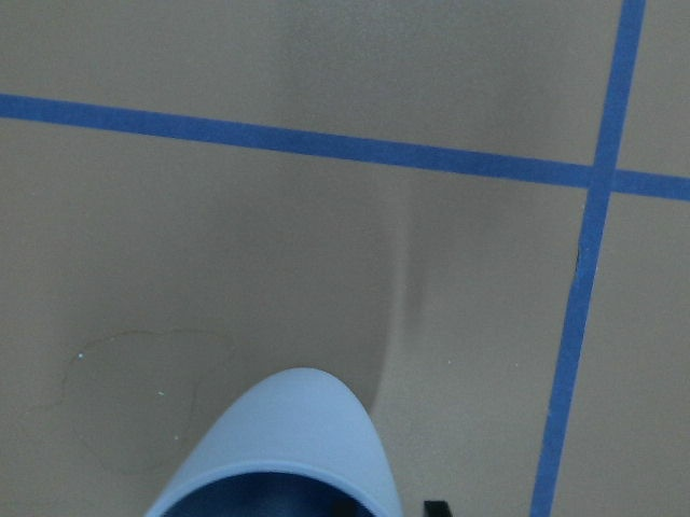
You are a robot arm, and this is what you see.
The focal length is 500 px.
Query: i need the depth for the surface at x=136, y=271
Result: 22.7 centimeters
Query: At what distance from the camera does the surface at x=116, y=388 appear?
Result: 23.4 centimeters
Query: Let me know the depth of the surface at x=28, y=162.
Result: 22.0 centimeters
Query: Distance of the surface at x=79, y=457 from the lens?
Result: 23.8 centimeters
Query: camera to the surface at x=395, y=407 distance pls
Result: 23.5 centimeters
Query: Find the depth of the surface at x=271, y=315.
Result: 22.9 centimeters
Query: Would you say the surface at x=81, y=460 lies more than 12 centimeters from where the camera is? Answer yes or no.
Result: yes
